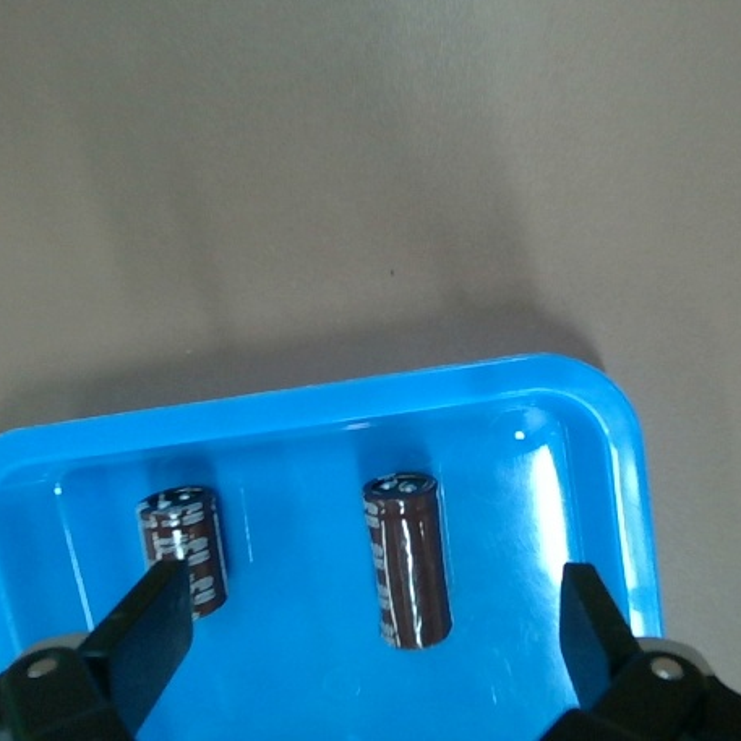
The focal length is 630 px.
Ignoring left-right and up-down, how far ahead of the fingers along the tool axis is the electrolytic capacitor at (407, 558)? Tell me briefly.
0.068 m more.
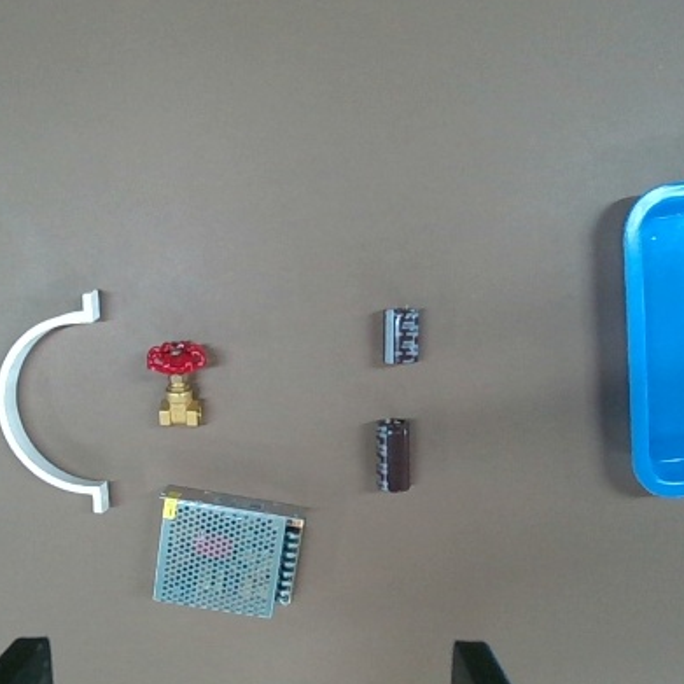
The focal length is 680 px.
Ignoring left-right and up-down, how far ahead of the fingers along the tool axis is the red-handled valve at (179, 382)? Tell me briefly.
0.435 m more.
